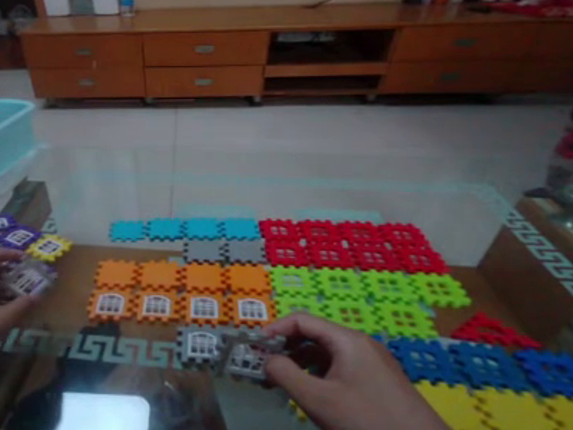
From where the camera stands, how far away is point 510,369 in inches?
21.62

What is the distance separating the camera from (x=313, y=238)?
67.4 centimetres

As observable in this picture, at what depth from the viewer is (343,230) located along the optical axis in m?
0.701

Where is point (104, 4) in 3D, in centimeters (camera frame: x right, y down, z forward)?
(-80.8, -129.3, 177.4)

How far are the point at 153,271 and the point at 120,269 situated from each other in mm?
43

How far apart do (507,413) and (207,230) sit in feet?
1.213

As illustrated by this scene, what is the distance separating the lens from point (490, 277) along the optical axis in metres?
1.127

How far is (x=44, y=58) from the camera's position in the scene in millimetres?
1605

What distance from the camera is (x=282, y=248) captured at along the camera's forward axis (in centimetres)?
64.5

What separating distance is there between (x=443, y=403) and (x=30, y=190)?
75.1cm

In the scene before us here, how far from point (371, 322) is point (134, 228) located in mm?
327

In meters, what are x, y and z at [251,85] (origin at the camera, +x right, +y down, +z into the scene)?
(-0.133, -0.738, 1.907)

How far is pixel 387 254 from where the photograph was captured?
2.178 feet

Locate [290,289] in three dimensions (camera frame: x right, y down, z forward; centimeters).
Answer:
(0.0, 11.3, 58.3)

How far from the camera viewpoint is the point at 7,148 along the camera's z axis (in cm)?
66.9

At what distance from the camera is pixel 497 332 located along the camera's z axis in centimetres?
58.2
